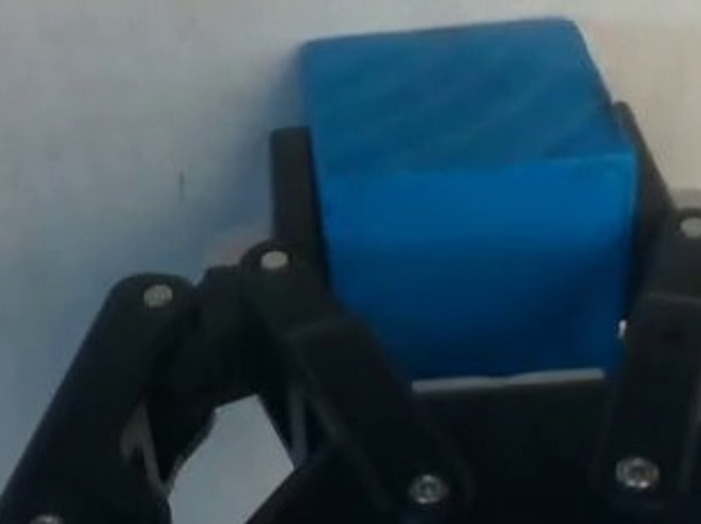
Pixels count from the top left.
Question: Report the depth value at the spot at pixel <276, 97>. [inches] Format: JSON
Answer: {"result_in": 10.3}

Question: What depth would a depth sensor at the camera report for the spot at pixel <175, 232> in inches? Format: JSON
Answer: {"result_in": 10.8}

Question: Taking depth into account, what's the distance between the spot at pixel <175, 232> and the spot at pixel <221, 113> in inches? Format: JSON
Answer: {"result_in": 1.1}

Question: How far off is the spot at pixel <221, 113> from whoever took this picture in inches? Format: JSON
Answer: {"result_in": 10.3}

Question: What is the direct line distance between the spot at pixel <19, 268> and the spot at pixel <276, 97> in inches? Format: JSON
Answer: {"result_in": 2.5}

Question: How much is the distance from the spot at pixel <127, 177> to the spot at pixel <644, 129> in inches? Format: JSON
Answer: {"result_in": 3.9}

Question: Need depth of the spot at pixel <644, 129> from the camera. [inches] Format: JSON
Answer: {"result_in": 10.8}

